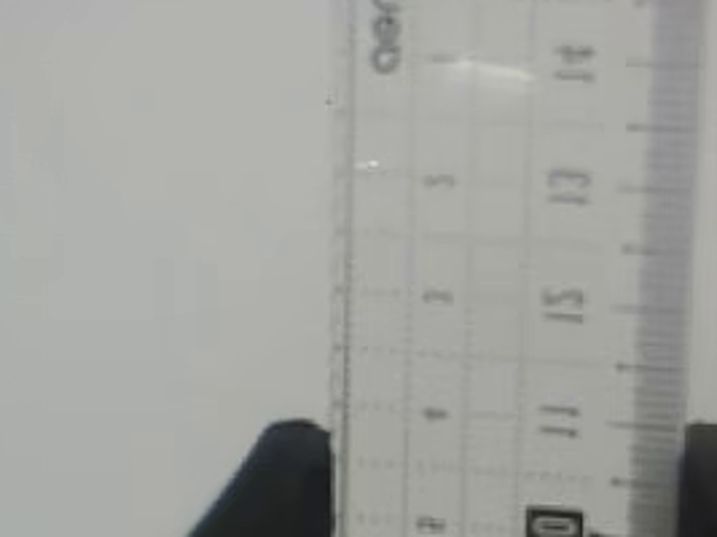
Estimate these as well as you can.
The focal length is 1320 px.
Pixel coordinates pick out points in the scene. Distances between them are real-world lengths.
[request] How far from the spot at (694,285) is the spot at (302,81)? Tell me briefly.
[reply] 7.0 inches
[request] how much farther is the spot at (234,143) compared to the spot at (414,463)
Tell me briefly.
[reply] The spot at (234,143) sits 14.7 inches further back.
[request] What's the range from the camera to the spot at (17,22)? Tell me briefly.
[reply] Somewhere near 21.6 inches.
[request] camera to the spot at (302,81) distance pls
Tell me briefly.
[reply] About 20.3 inches.
[request] Ranking the spot at (92,52) and the spot at (46,312) by distance from the camera, which comes out farther? Tell me briefly.
[reply] It would be the spot at (92,52).
